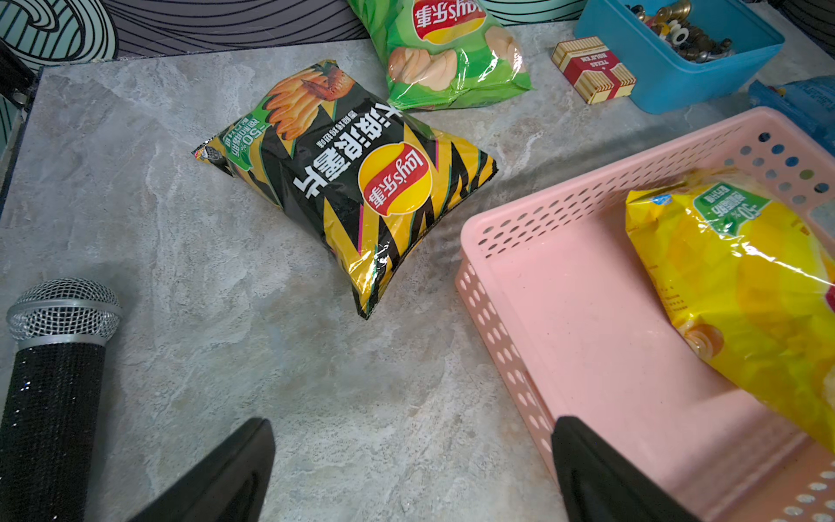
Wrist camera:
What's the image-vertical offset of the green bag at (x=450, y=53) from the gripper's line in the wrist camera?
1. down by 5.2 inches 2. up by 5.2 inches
2. up by 5.2 inches
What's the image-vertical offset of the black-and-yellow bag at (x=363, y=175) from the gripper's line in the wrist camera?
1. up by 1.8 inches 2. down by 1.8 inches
1. up by 1.8 inches
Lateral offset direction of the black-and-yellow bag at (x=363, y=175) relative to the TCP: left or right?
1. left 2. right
1. left
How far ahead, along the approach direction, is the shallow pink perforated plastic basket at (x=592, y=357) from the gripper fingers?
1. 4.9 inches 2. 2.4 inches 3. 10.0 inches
1. 4.9 inches
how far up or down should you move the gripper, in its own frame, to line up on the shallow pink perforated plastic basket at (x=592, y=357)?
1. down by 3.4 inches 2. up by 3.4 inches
1. down by 3.4 inches
